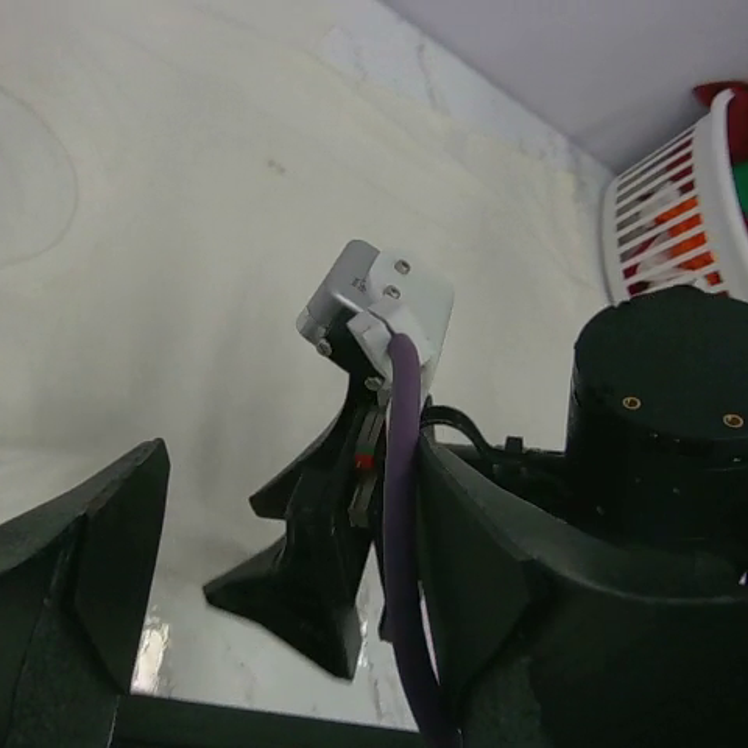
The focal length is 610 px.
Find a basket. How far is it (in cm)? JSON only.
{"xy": [673, 222], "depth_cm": 66.1}
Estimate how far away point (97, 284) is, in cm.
41.5
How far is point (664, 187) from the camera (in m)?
0.69
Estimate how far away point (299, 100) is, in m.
0.56
